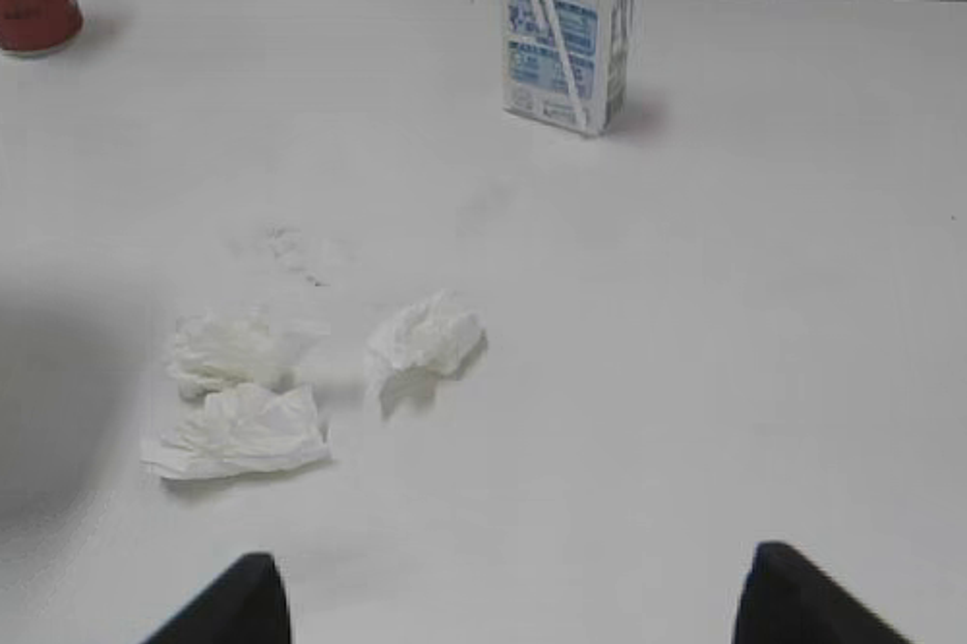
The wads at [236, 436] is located 27.4 centimeters from the end effector's fingertips.
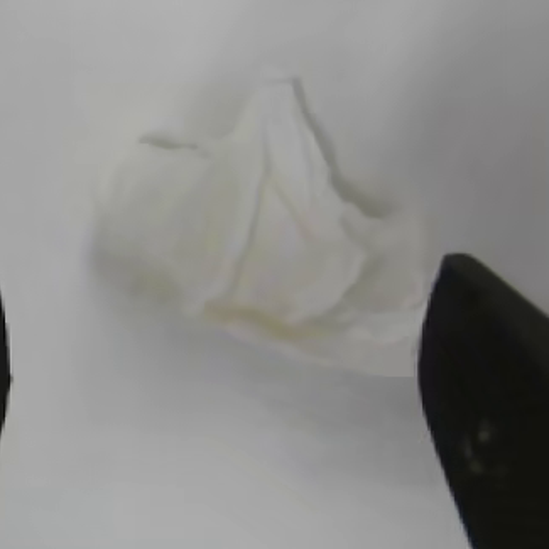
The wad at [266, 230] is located 4.6 centimeters from the end effector's fingertips.
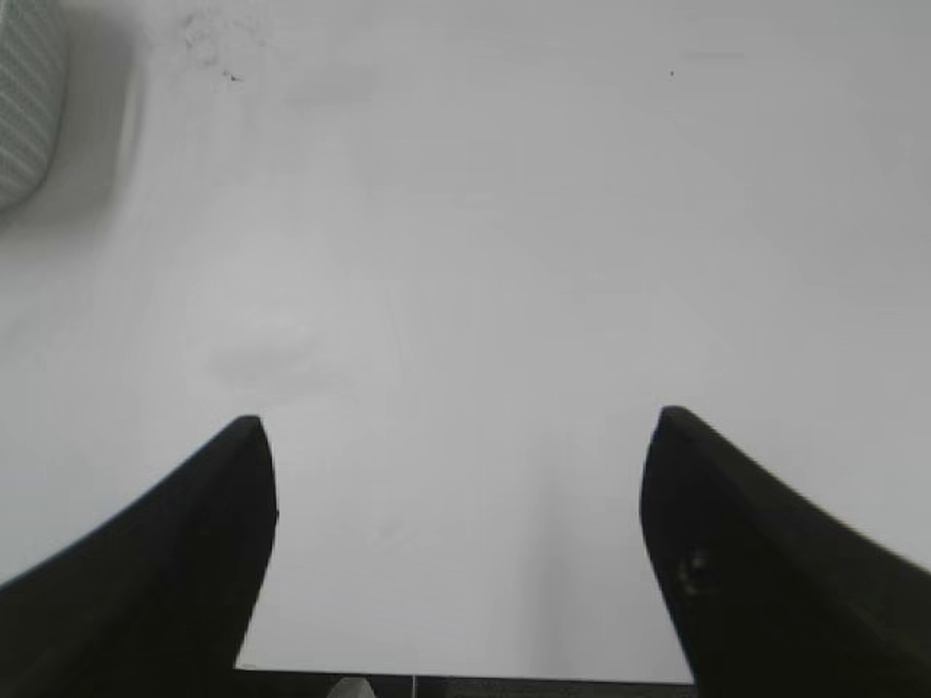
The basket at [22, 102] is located 32.7 centimeters from the end effector's fingertips.
